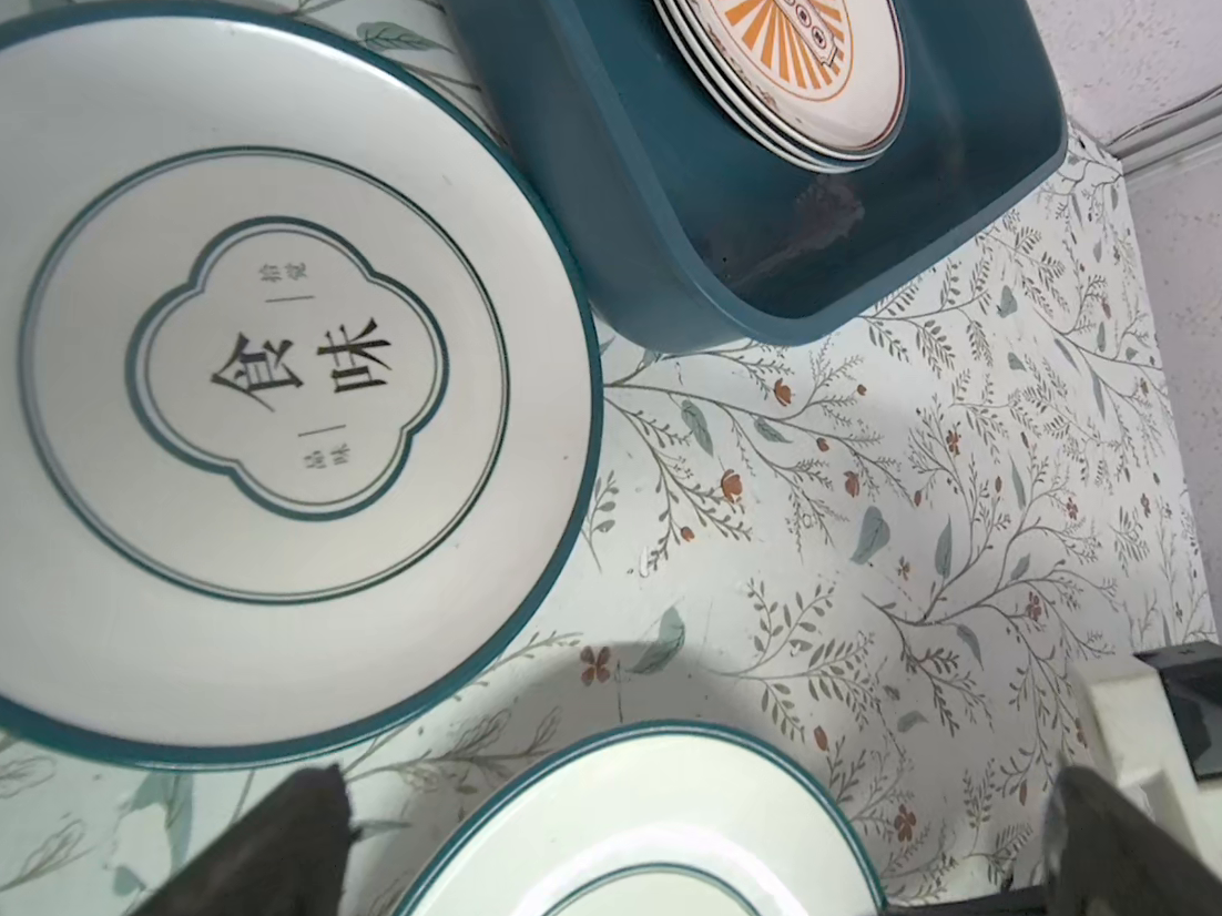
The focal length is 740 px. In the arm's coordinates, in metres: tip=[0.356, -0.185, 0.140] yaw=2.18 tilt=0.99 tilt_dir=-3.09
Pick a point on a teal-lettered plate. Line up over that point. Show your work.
Teal-lettered plate: at (175, 364)
Spot straight below the gripper: (375, 737)
Gap right in the picture ≈ -0.055 m
Gap up in the picture ≈ 0.082 m
Picture right, in the arm's axes = (cos(yaw), sin(yaw)) = (cos(2.18), sin(2.18)) = (-0.572, 0.820)
Picture up, in the arm's axes = (-sin(yaw), cos(yaw)) = (-0.820, -0.572)
Move = gap right * picture right + gap up * picture up = -0.055 * (-0.572, 0.820) + 0.082 * (-0.820, -0.572) = (-0.036, -0.092) m
Goal = tip + move = (0.356, -0.185) + (-0.036, -0.092) = (0.320, -0.277) m
Distance to move = sqrt((-0.036)^2 + (-0.092)^2) = 0.099 m
Already lined up (within 0.02 m)? 0.099 >= 0.02, so no
